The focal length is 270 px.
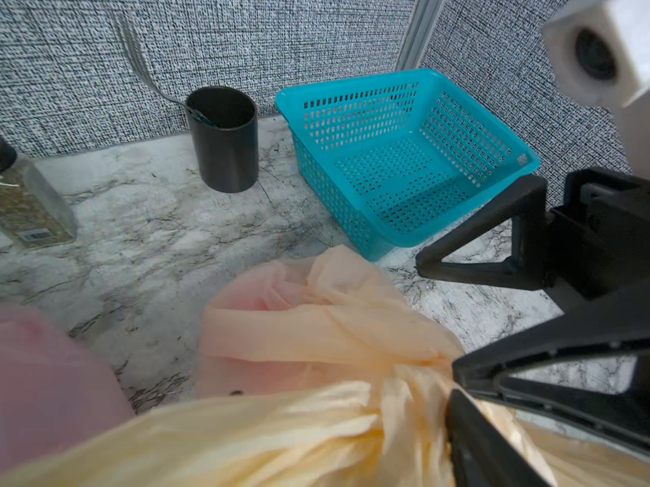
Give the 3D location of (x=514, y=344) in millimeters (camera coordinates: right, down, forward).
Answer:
(62, 31, 85)

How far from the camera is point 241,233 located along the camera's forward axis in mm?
351

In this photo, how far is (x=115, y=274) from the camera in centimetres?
29.6

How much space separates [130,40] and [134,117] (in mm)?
90

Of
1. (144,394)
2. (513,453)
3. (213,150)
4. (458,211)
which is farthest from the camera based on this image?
(213,150)

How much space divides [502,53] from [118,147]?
2.089 feet

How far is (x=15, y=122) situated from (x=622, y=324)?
54.4cm

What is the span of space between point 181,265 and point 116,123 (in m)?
0.24

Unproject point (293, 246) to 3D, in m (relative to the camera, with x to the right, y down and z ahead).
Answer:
(-0.039, 0.004, 0.356)

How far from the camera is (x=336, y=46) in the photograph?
0.51 meters

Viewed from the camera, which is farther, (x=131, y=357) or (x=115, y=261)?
(x=115, y=261)

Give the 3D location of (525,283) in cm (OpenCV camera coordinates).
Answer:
(11.0, 2.0, 14.3)

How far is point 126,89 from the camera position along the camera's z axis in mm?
383

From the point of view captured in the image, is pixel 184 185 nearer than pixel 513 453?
No

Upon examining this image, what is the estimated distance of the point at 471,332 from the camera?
1.114 ft

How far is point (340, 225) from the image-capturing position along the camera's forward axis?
379 millimetres

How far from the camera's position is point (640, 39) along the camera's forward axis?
72mm

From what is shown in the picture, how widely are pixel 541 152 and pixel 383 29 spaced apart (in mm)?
376

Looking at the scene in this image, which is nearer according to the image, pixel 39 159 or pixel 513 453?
pixel 513 453

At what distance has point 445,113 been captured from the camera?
497 mm

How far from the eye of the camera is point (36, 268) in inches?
11.26

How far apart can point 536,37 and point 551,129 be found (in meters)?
0.14

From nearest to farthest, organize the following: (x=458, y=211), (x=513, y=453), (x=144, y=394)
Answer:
(x=513, y=453), (x=144, y=394), (x=458, y=211)
